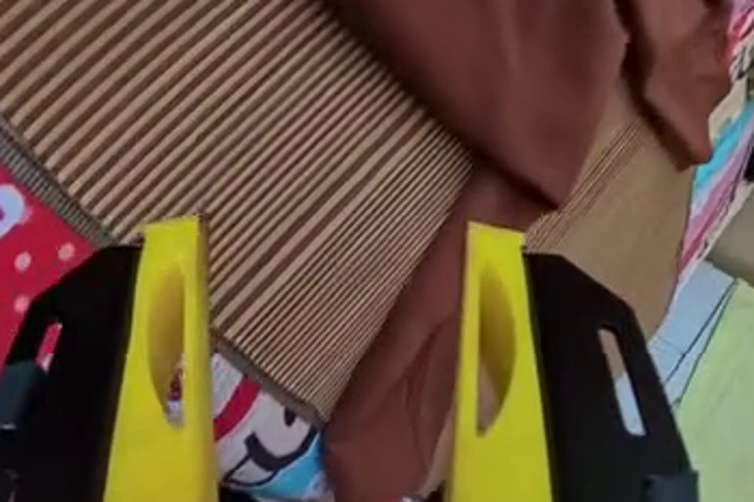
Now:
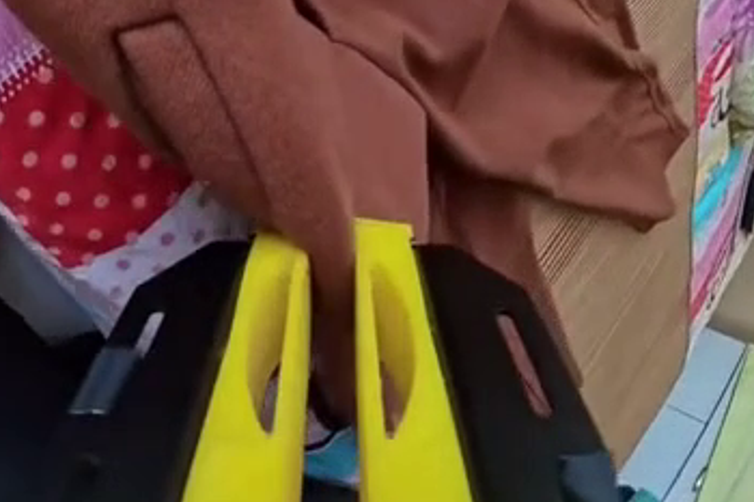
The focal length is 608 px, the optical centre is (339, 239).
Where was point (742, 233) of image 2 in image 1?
[744, 183]
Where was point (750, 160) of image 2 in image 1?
out of view
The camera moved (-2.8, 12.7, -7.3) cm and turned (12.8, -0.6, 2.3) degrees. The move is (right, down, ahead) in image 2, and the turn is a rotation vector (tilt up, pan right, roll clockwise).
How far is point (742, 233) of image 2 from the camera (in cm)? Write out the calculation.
Match in image 1: (744, 183)
Lens distortion: too large to triangulate
Depth by eye ~ 140.9 cm
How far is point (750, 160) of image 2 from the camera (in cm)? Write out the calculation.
Match in image 1: out of view, so can't triangulate
Depth by eye ~ 128.5 cm
